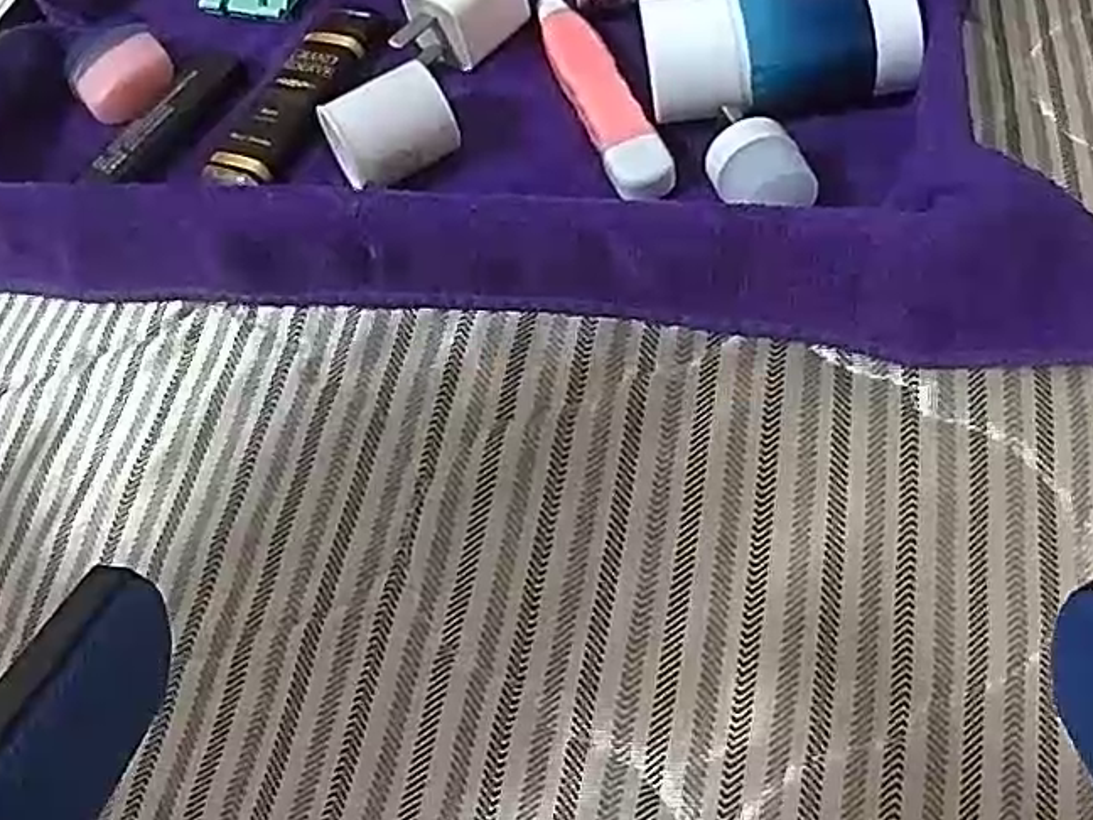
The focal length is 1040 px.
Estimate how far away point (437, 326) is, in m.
0.265
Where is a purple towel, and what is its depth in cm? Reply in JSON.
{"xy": [933, 248], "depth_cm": 21.7}
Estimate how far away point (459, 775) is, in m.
0.194
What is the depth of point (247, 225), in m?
0.252
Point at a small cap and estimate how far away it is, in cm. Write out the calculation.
Pixel: (390, 127)
Endpoints: (334, 155), (445, 100)
Apparent size = sqrt((445 - 334)^2 + (155 - 100)^2) = 124 px
True size ≈ 3.4 cm
Depth = focal length * true size / apparent size = 1040 * 3.4 / 124 = 28.5 cm
